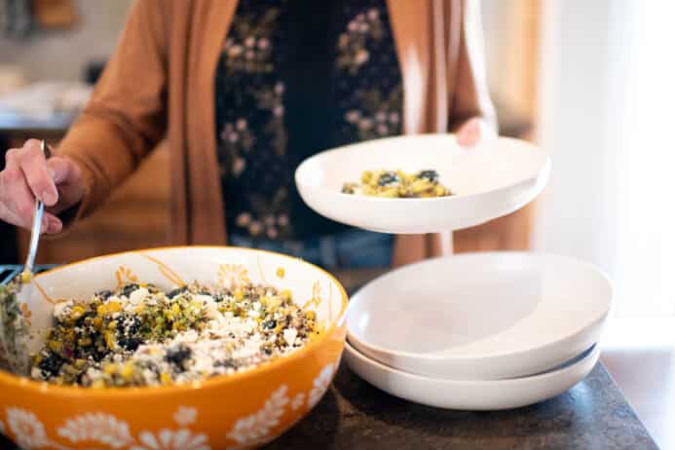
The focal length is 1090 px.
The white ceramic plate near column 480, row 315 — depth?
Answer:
1.007 metres.
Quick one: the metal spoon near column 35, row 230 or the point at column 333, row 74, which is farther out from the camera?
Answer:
The point at column 333, row 74.
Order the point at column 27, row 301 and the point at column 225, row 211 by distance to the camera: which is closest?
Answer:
The point at column 27, row 301.
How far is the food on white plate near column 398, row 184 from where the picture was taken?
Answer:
1.018 metres.
